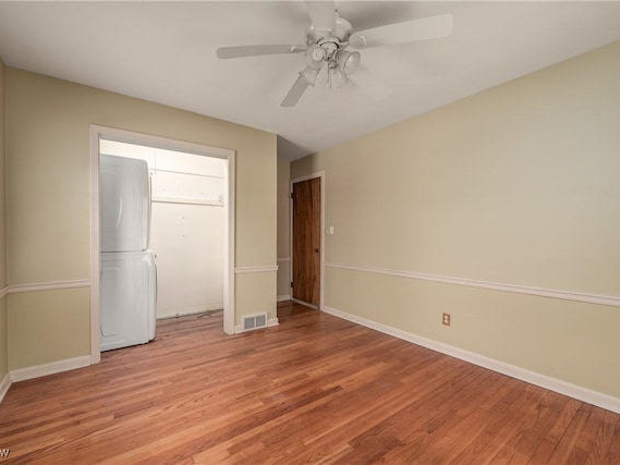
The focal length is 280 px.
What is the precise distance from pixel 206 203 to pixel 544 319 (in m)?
3.90

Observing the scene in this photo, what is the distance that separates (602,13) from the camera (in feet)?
5.59

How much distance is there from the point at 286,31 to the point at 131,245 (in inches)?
95.1

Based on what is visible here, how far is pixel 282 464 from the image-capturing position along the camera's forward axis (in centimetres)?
142

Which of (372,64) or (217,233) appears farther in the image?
(217,233)

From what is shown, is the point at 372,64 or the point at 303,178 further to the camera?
the point at 303,178

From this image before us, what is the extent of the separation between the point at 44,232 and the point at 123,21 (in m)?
1.72

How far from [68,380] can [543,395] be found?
11.8 feet

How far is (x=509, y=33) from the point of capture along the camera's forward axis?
1837 mm

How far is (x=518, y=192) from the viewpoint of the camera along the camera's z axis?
2.40 metres

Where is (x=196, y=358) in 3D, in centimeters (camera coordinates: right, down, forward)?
(-105, 116, 256)

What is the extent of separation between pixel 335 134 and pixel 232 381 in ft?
9.71

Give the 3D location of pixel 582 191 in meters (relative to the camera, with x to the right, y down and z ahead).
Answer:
(1.92, -0.29, 2.09)

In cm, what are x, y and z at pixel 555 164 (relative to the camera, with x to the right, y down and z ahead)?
(183, -51, 222)

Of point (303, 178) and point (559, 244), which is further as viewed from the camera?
point (303, 178)

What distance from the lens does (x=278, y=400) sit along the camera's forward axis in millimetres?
1958

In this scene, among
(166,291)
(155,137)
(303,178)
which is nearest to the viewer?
(155,137)

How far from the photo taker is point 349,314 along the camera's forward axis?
152 inches

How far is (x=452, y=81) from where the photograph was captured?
2.40 m

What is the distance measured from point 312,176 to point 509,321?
3075mm

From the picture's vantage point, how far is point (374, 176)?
3.56 m

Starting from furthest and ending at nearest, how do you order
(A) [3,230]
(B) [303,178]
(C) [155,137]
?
(B) [303,178]
(C) [155,137]
(A) [3,230]

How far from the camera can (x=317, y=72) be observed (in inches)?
71.0
